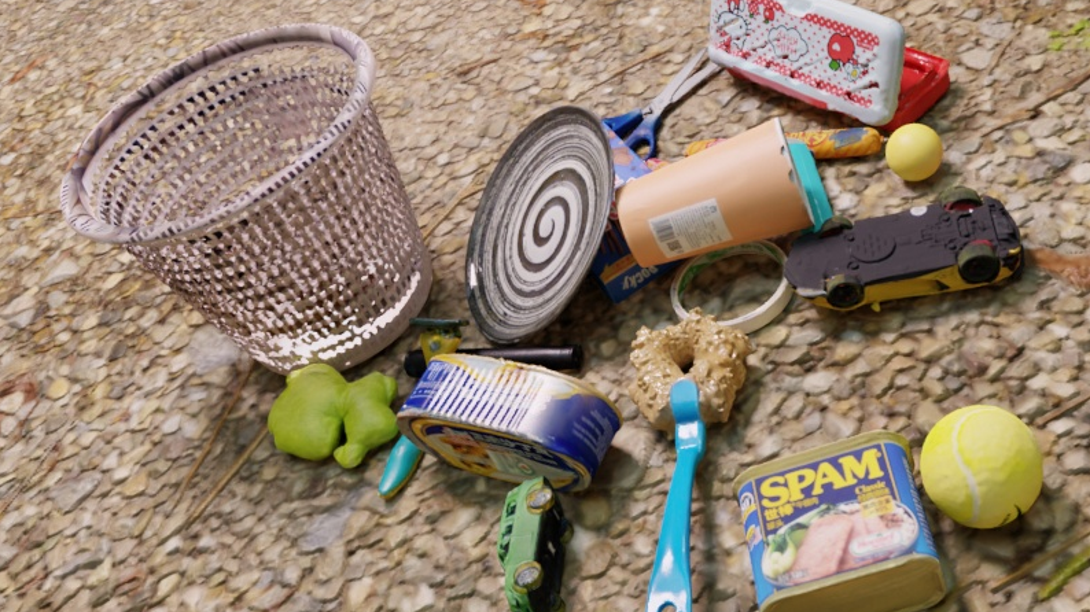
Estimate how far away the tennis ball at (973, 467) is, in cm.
67.6
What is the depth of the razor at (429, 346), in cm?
85.1
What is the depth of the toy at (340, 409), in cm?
87.4
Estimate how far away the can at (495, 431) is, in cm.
79.3
